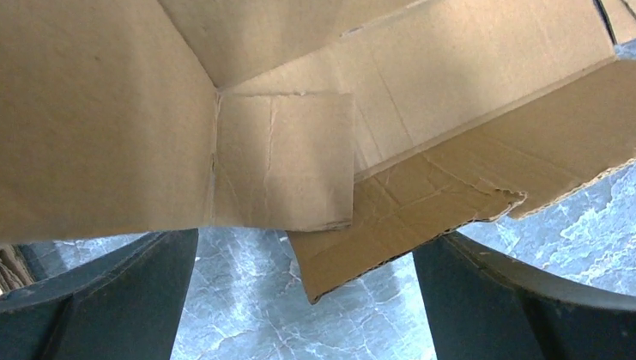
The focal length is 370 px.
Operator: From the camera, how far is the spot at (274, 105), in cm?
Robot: ~15.5 centimeters
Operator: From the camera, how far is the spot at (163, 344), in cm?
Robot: ~11.4 centimeters
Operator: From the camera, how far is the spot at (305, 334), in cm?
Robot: ~17.3 centimeters
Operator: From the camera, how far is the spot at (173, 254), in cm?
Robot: ~12.2 centimeters
